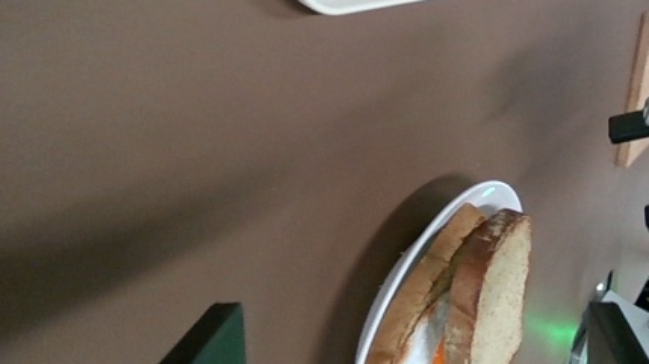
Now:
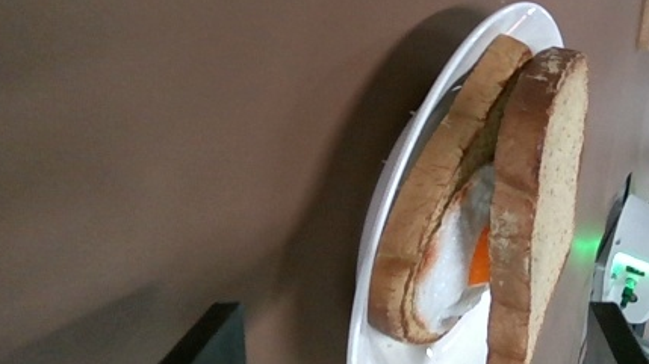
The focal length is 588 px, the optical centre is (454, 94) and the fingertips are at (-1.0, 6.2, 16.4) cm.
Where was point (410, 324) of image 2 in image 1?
out of view
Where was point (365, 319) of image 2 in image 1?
out of view
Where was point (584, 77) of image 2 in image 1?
[526, 230]
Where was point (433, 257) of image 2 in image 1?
[407, 353]
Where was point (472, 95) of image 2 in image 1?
[442, 245]
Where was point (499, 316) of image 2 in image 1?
out of view
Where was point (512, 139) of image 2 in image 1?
[461, 281]
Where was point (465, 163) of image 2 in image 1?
[434, 290]
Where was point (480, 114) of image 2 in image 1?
[446, 257]
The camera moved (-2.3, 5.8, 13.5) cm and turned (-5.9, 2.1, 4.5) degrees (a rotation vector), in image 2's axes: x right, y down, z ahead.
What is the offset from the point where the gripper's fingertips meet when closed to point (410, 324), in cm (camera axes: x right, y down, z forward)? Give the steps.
Match in image 1: out of view, so can't triangulate
Depth by eye ≈ 24.1 cm
Right of the camera = (x − centre x) × depth / focal length = (410 − 454) × 24.1 / 588 = -1.8 cm
Down from the camera = (y − centre y) × depth / focal length = (324 − 94) × 24.1 / 588 = 9.4 cm
From the fingertips = (right, down, depth) − fingertips = (-1.8, 9.4, 24.1) − (-1.0, 6.2, 16.4) = (-0.8, 3.2, 7.7) cm
Between the fingers? no
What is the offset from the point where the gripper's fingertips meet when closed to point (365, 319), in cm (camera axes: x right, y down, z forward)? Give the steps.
Match in image 1: out of view, so can't triangulate
Depth by eye ≈ 21.2 cm
Right of the camera = (x − centre x) × depth / focal length = (365 − 454) × 21.2 / 588 = -3.2 cm
Down from the camera = (y − centre y) × depth / focal length = (319 − 94) × 21.2 / 588 = 8.1 cm
From the fingertips = (right, down, depth) − fingertips = (-3.2, 8.1, 21.2) − (-1.0, 6.2, 16.4) = (-2.2, 1.9, 4.8) cm
Between the fingers? no
